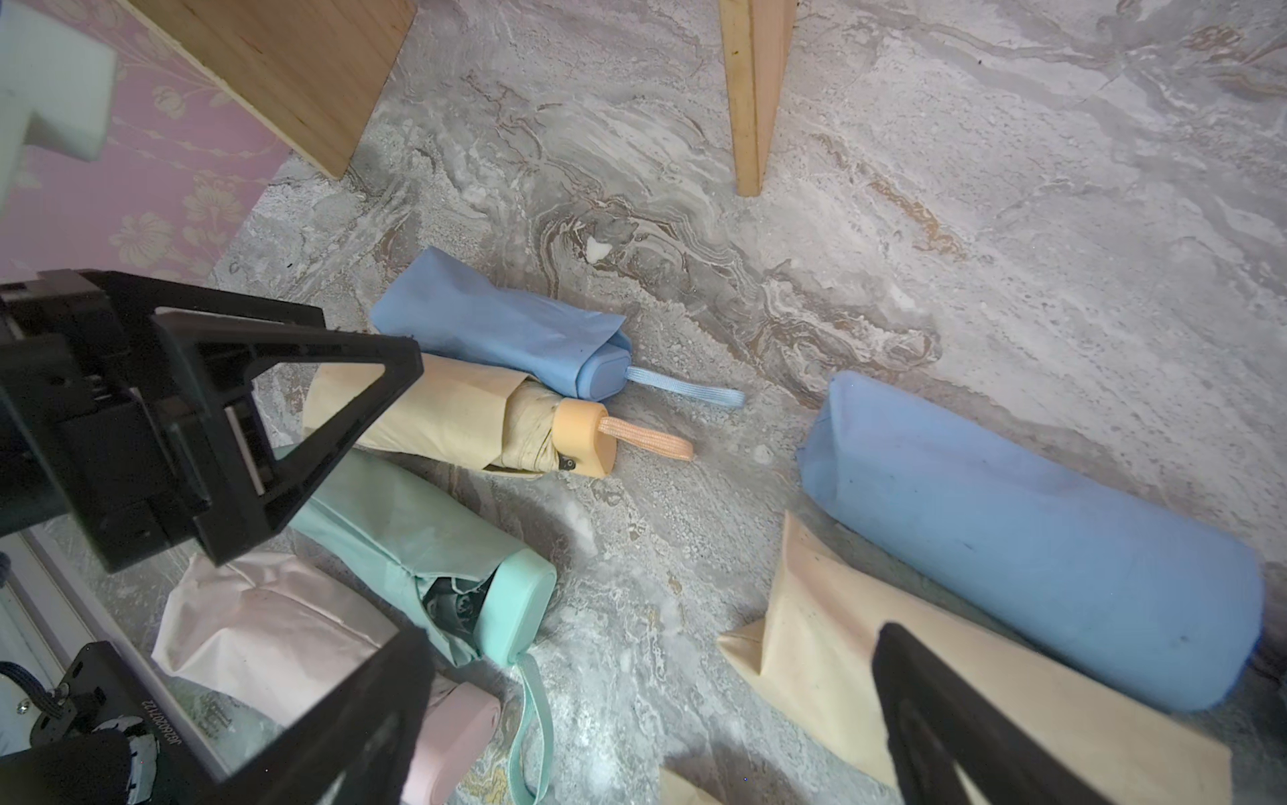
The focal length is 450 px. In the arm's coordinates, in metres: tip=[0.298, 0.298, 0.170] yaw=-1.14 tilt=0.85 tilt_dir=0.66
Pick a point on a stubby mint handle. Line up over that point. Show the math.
Stubby mint handle: pixel (529, 675)
Where the gripper would land: (721, 607)
Gap right in the image ≈ -0.097 m
Gap up in the image ≈ -0.030 m
Image right, in the arm's axes = (cos(yaw), sin(yaw)) = (cos(-1.14), sin(-1.14)) = (0.418, -0.909)
Image up, in the arm's axes = (-sin(yaw), cos(yaw)) = (0.909, 0.418)
Move = gap right × image right + gap up × image up = -0.097 × (0.418, -0.909) + (-0.030) × (0.909, 0.418) = (-0.068, 0.076) m
New position = tip + move = (0.298, 0.298) + (-0.068, 0.076) = (0.230, 0.374) m
Length of the move = √((-0.068)² + 0.076²) = 0.102 m
Lined up to begin with (within 0.02 m)? 0.102 ≥ 0.02, so no
